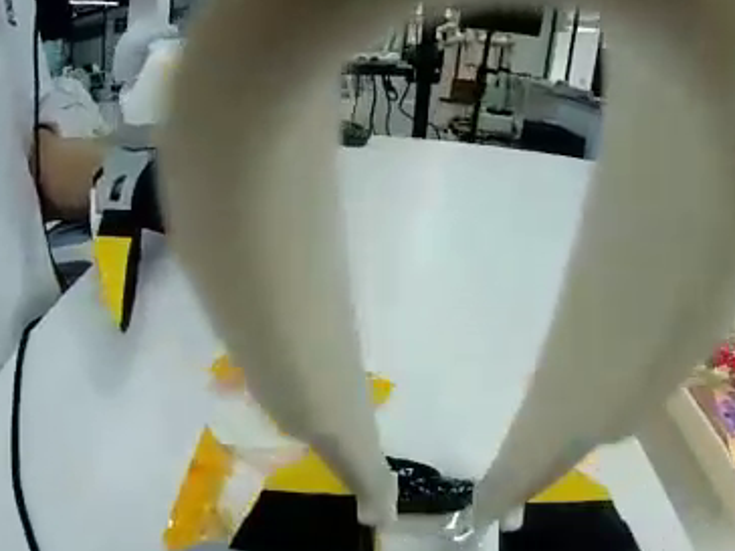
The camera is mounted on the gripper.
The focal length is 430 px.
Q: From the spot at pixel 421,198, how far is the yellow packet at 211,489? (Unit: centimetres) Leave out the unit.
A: 35
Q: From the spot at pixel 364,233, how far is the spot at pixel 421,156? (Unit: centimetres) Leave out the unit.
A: 27
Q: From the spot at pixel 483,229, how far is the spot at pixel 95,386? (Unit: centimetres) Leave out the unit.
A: 32
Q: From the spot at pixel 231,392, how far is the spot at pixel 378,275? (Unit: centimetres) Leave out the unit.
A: 13
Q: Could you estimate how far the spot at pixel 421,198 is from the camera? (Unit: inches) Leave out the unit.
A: 17
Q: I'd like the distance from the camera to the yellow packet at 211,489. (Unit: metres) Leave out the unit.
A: 0.13
